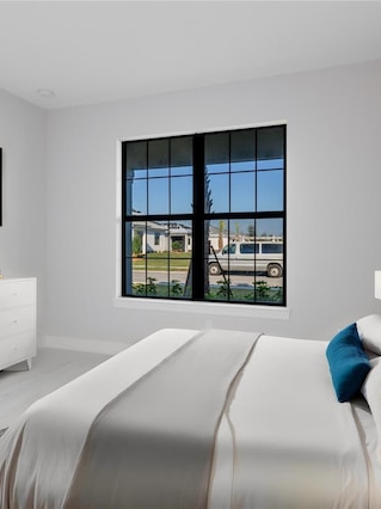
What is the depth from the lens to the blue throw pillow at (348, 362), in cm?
154.6
